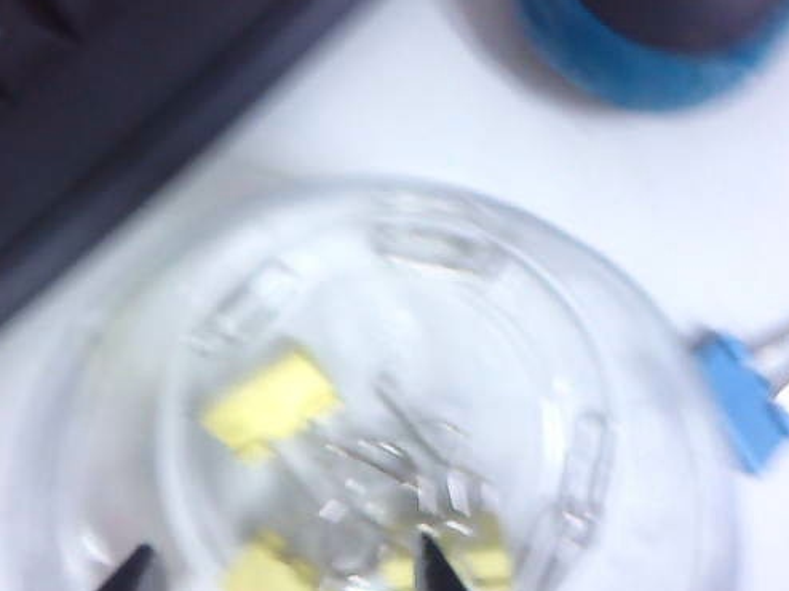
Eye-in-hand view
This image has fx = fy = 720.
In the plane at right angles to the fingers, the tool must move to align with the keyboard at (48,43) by 5.4 centimetres left and 4.8 centimetres up.
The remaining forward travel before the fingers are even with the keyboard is 8.5 centimetres.
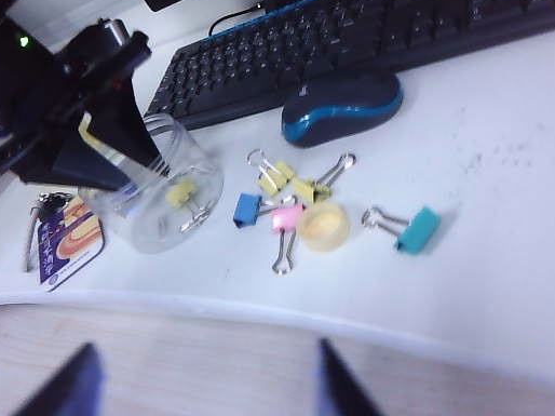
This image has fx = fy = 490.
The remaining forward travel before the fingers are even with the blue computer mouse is 26.5 centimetres.
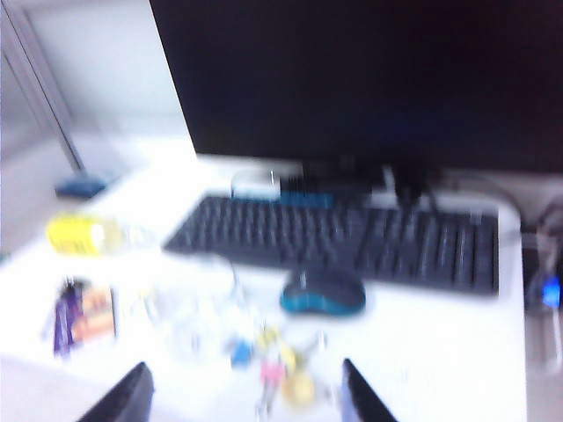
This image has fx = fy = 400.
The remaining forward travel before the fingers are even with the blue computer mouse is 26.2 centimetres.
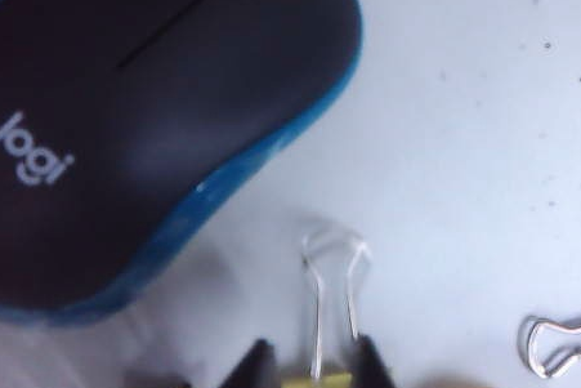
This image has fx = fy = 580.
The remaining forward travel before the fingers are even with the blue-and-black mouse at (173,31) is 2.6 centimetres.
